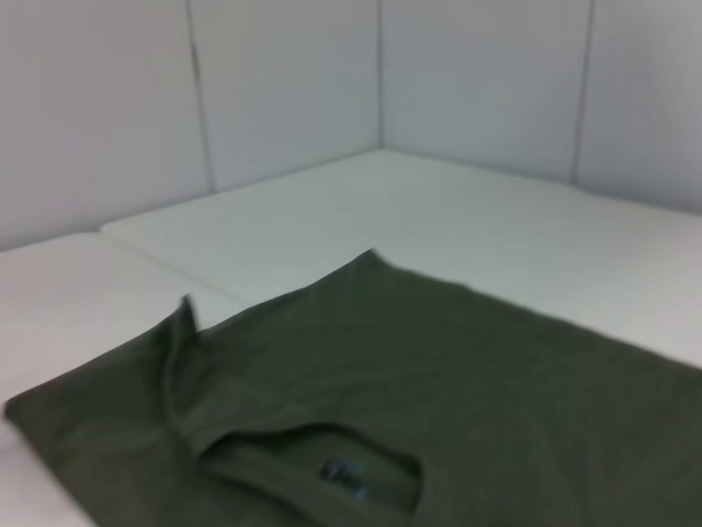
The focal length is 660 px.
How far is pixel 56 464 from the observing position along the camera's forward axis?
0.445 metres

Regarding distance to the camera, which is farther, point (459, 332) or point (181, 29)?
point (181, 29)

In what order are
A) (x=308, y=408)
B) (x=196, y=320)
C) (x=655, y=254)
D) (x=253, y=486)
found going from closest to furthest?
(x=253, y=486)
(x=308, y=408)
(x=196, y=320)
(x=655, y=254)

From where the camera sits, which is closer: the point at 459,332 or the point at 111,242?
the point at 459,332

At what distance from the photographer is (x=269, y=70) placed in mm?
1037

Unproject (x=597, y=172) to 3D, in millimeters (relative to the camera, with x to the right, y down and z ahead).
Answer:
(356, -138, 998)

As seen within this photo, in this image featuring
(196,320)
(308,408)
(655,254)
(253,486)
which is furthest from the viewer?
(655,254)

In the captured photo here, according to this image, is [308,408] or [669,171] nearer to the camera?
[308,408]

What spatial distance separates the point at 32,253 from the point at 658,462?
2.373 ft

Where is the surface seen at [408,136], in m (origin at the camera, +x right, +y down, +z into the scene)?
(0.092, -0.237, 1.219)

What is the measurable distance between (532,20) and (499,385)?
0.659 meters

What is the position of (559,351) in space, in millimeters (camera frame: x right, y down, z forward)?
(175, 75, 580)

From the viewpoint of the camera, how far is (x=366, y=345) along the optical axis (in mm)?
597

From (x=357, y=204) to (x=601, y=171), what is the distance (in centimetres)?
36.7

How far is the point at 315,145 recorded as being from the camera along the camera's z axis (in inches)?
45.29

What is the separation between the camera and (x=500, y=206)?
951 mm

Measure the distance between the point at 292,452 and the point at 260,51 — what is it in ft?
2.376

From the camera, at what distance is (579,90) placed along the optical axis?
3.199 feet

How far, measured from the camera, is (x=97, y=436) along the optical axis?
1.488 ft

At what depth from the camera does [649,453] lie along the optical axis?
45.2cm

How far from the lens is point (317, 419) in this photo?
491 mm

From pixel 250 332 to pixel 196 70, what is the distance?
0.489m

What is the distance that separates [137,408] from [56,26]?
53.8cm
